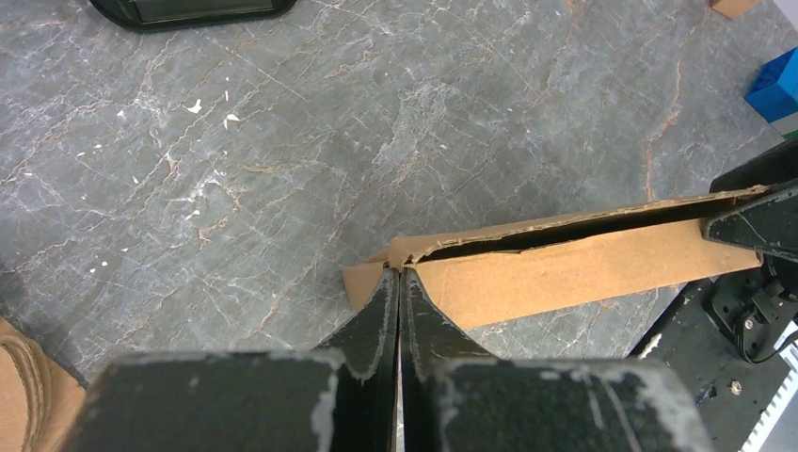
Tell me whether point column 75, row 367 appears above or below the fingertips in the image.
below
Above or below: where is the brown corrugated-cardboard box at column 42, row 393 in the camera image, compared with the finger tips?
below
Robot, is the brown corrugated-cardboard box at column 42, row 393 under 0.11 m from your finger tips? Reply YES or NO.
NO
